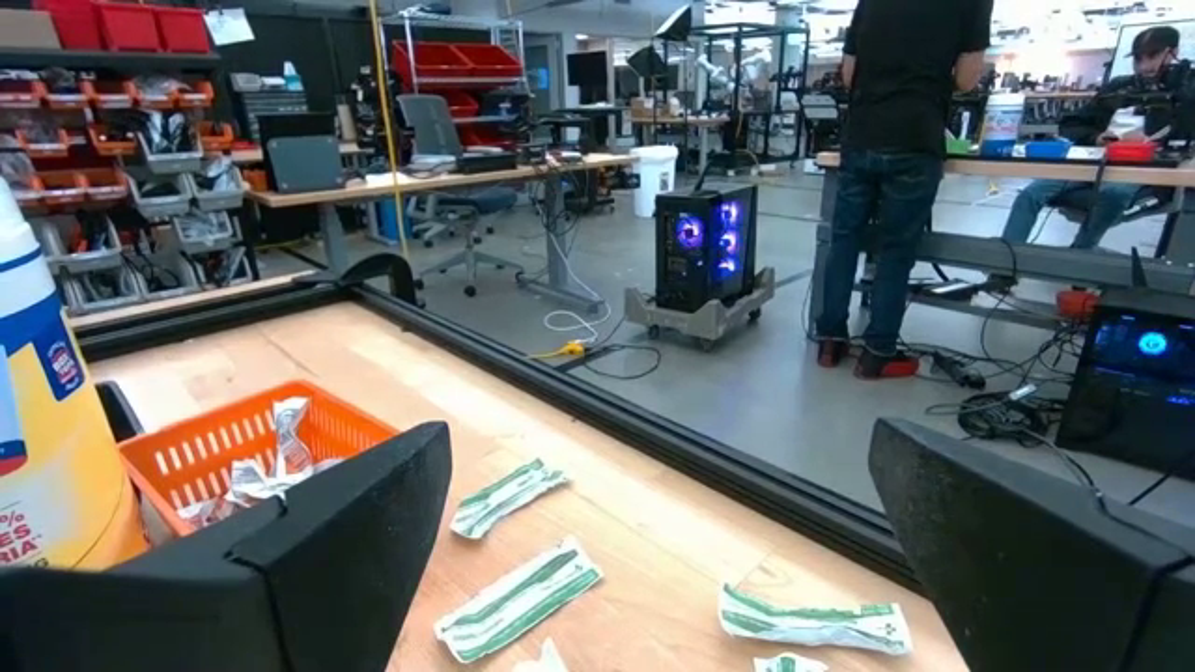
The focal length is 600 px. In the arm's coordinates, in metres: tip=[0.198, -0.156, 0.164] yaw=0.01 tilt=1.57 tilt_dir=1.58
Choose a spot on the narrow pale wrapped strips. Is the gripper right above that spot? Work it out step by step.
Narrow pale wrapped strips: at (508, 495)
Spot straight below the gripper: below the image
Error right in the image ≈ -0.075 m
Error up in the image ≈ 0.230 m
Image right, in the arm's axes = (cos(yaw), sin(yaw)) = (cos(0.01), sin(0.01)) = (1.000, 0.010)
Image up, in the arm's axes = (-sin(yaw), cos(yaw)) = (-0.010, 1.000)
Move = error right · image right + error up · image up = -0.075 · (1.000, 0.010) + 0.230 · (-0.010, 1.000) = (-0.077, 0.229) m
Goal = tip + move = (0.198, -0.156) + (-0.077, 0.229) = (0.121, 0.073) m
Length of the move = √((-0.077)² + 0.229²) = 0.242 m
Lined up (within 0.02 m)? 0.242 ≥ 0.02, so no
